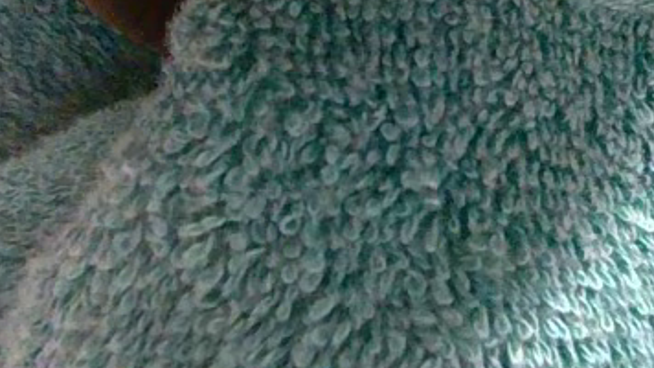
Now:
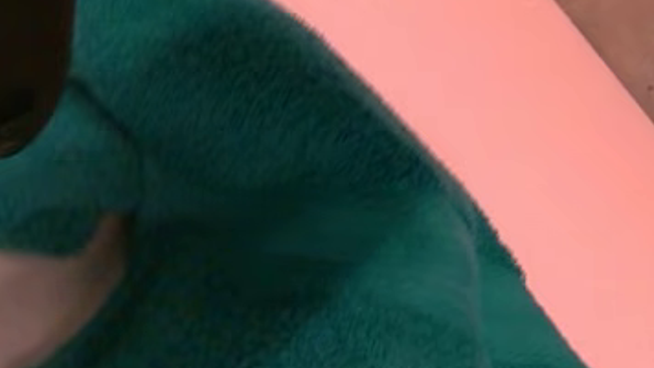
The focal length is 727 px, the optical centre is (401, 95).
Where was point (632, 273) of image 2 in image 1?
out of view
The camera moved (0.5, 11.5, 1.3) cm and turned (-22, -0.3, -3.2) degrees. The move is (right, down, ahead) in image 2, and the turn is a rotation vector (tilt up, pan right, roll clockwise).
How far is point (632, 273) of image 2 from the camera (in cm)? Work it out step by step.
Match in image 1: out of view, so can't triangulate
Depth by eye ≈ 48.7 cm
